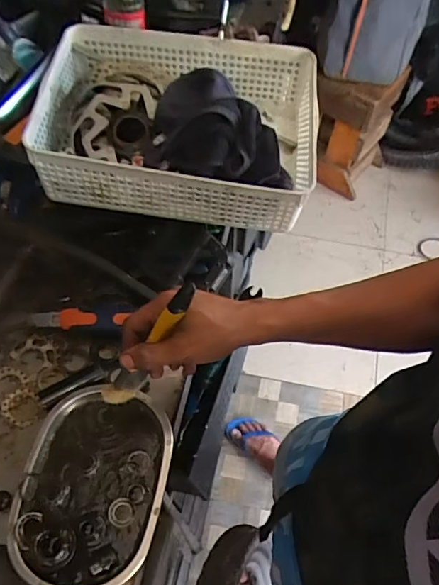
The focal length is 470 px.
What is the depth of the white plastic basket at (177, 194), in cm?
60.2
